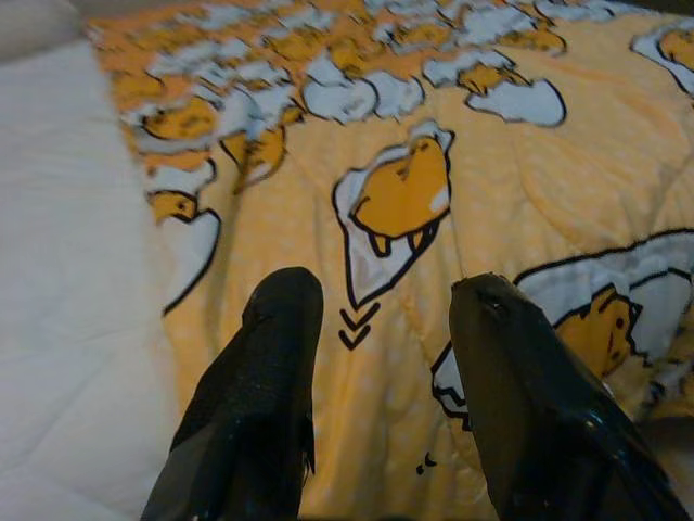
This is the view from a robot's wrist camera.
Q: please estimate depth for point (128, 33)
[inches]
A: 40.0 inches.
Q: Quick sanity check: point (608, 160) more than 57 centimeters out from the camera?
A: no
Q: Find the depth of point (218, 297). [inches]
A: Approximately 13.7 inches.
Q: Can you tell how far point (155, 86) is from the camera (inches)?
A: Approximately 29.1 inches.
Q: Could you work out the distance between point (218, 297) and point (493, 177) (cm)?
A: Around 28.2 centimeters.
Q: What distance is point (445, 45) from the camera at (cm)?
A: Close to 70.8 centimeters.
